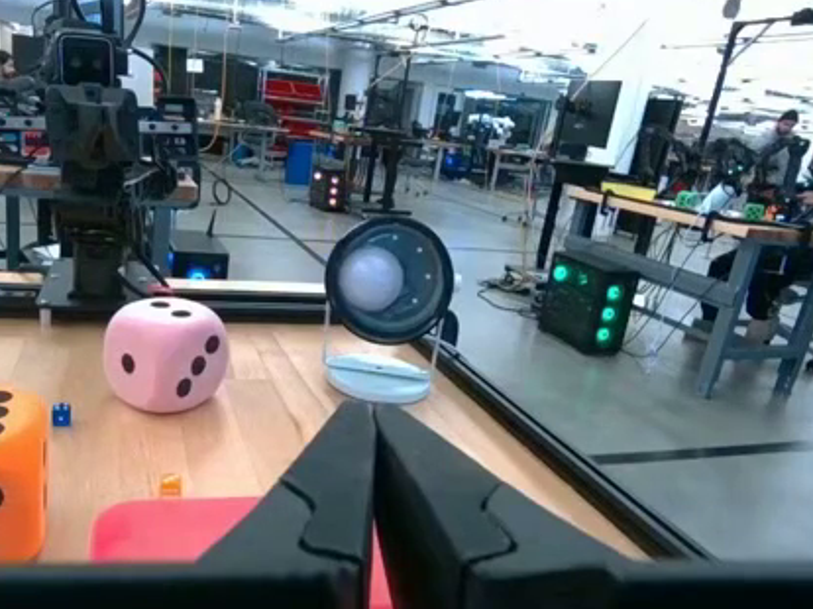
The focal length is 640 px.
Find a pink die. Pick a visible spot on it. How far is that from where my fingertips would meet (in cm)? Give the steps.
Where the fingertips would meet: at (379, 429), depth ≈ 10.9 cm
Pink die: at (165, 350), depth ≈ 51.4 cm
Ahead = object depth - fingertip depth = 51.4 - 10.9 = 40.5 cm
Right of the fingertips ≈ -13.2 cm
Down from the fingertips ≈ 0.5 cm
Distance = sqrt(ahead^2 + right^2 + down^2) = sqrt(40.5^2 + (-13.2)^2 + 0.5^2) = 42.6 cm
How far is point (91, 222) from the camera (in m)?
0.691
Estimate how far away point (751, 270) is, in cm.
284.4
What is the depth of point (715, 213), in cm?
278.5
